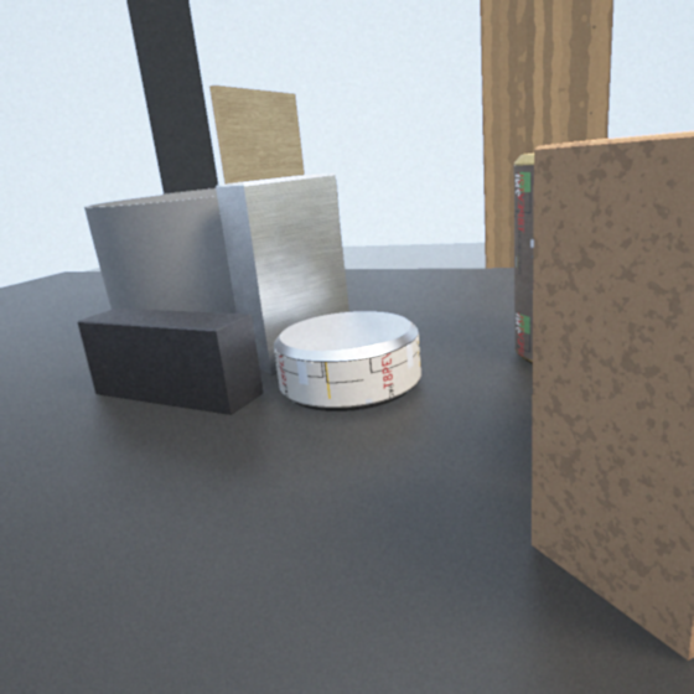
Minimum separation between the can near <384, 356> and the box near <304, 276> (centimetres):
1 centimetre
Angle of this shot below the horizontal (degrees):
18 degrees
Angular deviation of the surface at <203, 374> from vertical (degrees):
0 degrees
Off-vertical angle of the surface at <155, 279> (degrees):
2 degrees
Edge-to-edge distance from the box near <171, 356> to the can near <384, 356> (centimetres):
1 centimetre
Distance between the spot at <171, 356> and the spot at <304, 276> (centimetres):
10 centimetres
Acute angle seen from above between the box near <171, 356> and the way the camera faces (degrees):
61 degrees
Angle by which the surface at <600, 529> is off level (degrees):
90 degrees
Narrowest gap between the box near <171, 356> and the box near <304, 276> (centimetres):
3 centimetres
